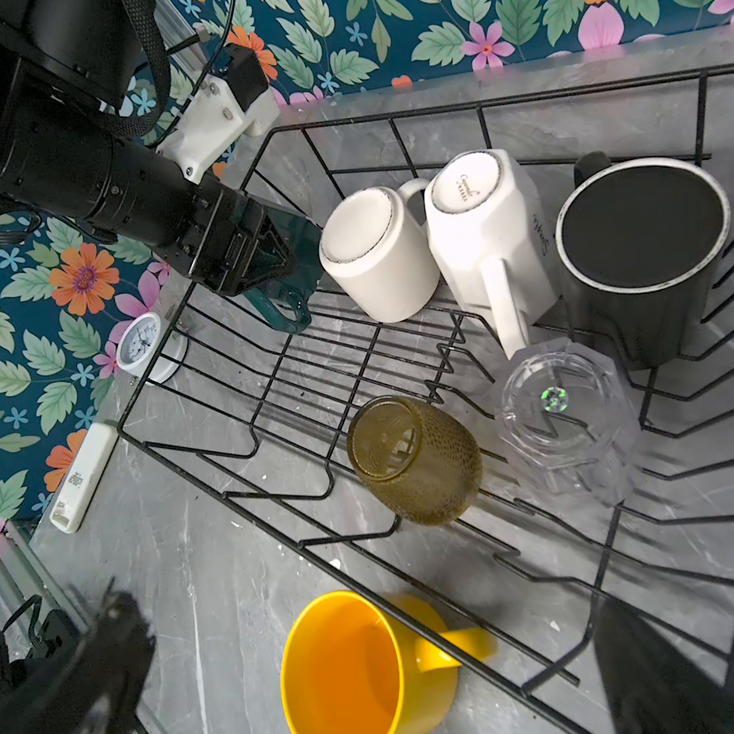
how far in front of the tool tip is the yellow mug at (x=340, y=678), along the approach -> 4.8 inches
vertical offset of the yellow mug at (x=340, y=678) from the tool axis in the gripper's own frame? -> 9.0 inches down
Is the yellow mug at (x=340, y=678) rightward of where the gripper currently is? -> no
